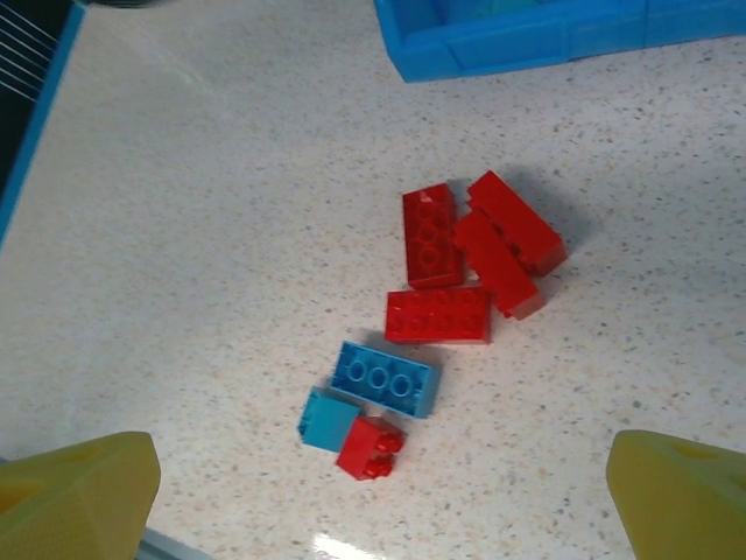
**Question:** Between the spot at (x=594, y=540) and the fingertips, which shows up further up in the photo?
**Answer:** the fingertips

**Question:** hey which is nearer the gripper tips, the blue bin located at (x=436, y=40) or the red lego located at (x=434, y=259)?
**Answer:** the red lego

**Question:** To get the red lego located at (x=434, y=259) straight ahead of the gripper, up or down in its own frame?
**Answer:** down

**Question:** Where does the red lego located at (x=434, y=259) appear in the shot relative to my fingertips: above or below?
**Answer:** above

